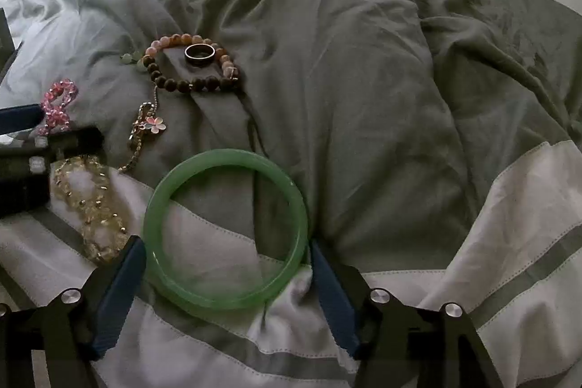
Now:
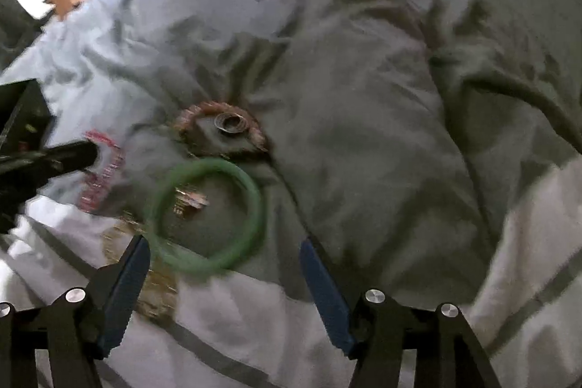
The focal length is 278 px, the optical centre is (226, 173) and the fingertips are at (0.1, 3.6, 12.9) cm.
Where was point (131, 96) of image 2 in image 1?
[97, 25]
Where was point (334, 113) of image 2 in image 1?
[316, 55]
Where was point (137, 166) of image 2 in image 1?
[95, 94]
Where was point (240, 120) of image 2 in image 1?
[211, 50]
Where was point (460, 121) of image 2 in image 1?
[449, 84]
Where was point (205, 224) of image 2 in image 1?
[163, 156]
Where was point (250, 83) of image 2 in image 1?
[225, 16]
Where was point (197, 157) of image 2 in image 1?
[161, 88]
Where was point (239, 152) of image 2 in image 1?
[206, 81]
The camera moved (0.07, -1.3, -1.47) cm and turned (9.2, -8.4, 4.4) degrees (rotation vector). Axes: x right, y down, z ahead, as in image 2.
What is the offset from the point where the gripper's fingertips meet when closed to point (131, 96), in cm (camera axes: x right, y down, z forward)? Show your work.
Same point in image 1: (97, 25)
Lens distortion: too large to triangulate
Estimated depth ≈ 24.9 cm
Right of the camera ≈ -9.1 cm
Down from the camera ≈ -7.4 cm
From the fingertips = (right, down, depth) - fingertips = (-9.1, -7.4, 24.9) - (0.1, 3.6, 12.9) = (-9.2, -11.0, 12.0) cm
Would closing now pinch that exact spot? no
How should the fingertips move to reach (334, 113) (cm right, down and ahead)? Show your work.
Same point in image 1: (316, 55)
Lens distortion: too large to triangulate
Estimated depth ≈ 14.2 cm
Right of the camera ≈ 6.0 cm
Down from the camera ≈ -3.3 cm
From the fingertips = (right, down, depth) - fingertips = (6.0, -3.3, 14.2) - (0.1, 3.6, 12.9) = (5.9, -6.9, 1.3) cm
Would closing now pinch that exact spot? no
